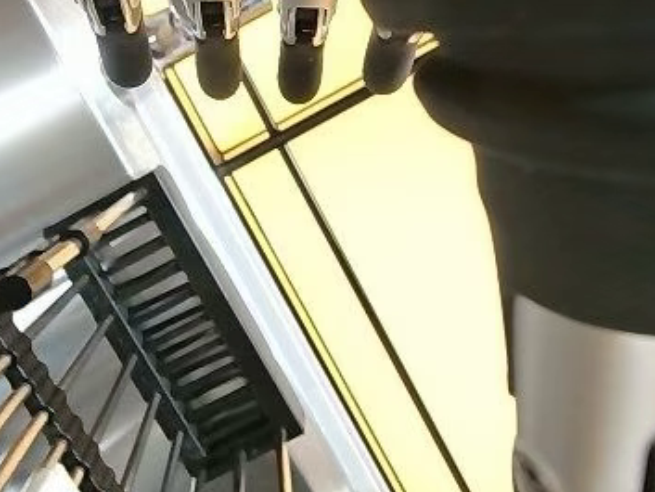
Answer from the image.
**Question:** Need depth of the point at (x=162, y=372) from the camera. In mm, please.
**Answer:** 414 millimeters or so.

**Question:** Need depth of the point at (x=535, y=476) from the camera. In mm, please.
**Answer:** 96 millimeters or so.

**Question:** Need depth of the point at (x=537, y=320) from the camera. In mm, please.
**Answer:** 80 millimeters or so.

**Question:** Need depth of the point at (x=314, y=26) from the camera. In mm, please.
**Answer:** 162 millimeters or so.

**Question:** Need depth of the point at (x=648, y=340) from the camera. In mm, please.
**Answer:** 73 millimeters or so.

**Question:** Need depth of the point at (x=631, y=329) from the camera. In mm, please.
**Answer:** 73 millimeters or so.

